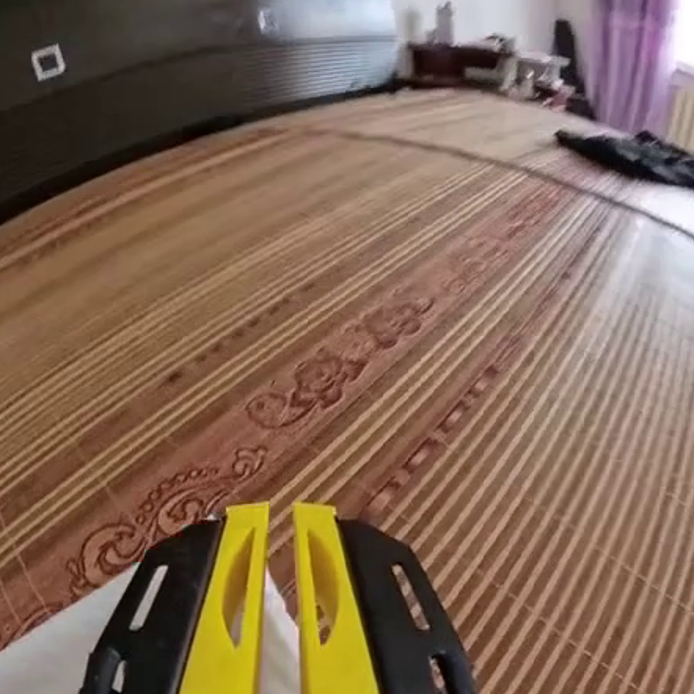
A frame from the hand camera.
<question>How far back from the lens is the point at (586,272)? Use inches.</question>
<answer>The depth is 21.4 inches.</answer>
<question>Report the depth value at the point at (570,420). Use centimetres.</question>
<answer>Looks like 34.8 centimetres.</answer>
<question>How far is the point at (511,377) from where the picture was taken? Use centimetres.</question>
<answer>That's 38.8 centimetres.</answer>
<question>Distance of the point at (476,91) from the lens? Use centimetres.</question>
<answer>I'd estimate 202.7 centimetres.</answer>
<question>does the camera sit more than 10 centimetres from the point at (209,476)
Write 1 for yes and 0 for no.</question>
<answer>1</answer>
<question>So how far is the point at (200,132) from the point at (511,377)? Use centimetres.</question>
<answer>It comes to 155.2 centimetres.</answer>
